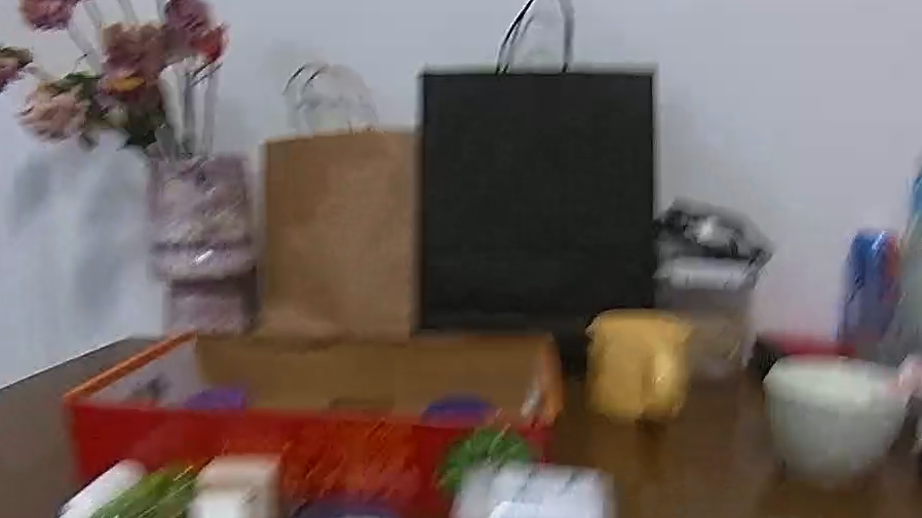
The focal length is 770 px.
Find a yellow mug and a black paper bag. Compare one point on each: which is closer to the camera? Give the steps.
Yellow mug: at (639, 348), depth ≈ 61.9 cm
Black paper bag: at (536, 167), depth ≈ 73.8 cm
Comparison: 61.9 < 73.8
Answer: yellow mug
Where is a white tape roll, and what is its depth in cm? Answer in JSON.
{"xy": [222, 515], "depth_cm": 39.0}
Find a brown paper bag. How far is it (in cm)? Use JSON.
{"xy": [342, 195], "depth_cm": 85.5}
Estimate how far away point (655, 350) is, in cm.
60.5
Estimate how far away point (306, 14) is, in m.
0.874
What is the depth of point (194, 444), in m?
0.476
